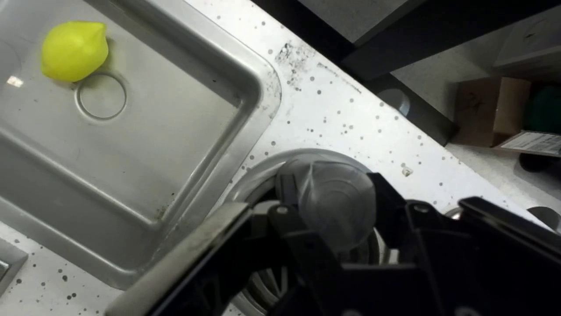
1. Can you tell me whether the spot at (177,114) or the spot at (473,131) is closer to the camera?
the spot at (177,114)
2. What's the distance to the spot at (410,207) from the camera position?
4.9in
3. Now find how far the spot at (94,223) is from the spot at (410,207).
9.2in
4. Which is at a greater distance from the camera, the spot at (94,223) or the spot at (466,107)?
the spot at (466,107)
5. I want to know how far the spot at (15,273) is from the camera.
8.5in
6. Is the spot at (101,78) in excess of 5.4in from the lens? True or false?
true
7. The spot at (101,78) is how far from the spot at (466,107)?
36.0in
8. Determine the distance from the spot at (15,273) to the spot at (473,131).
37.9in
